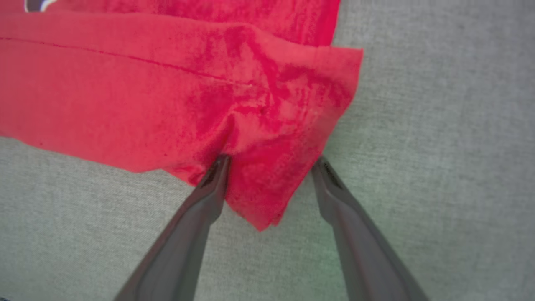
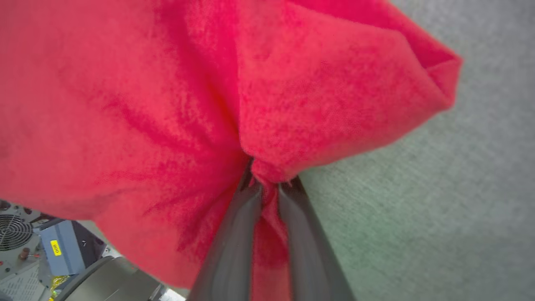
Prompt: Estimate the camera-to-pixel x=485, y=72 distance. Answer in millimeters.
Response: ~76 mm

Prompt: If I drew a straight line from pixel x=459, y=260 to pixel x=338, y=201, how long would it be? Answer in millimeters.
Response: ~64 mm

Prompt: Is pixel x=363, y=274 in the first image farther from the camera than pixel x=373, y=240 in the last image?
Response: No

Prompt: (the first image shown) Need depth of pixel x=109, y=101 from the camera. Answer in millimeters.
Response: ~97 mm

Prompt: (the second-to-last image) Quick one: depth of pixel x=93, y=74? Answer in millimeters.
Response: ~97 mm

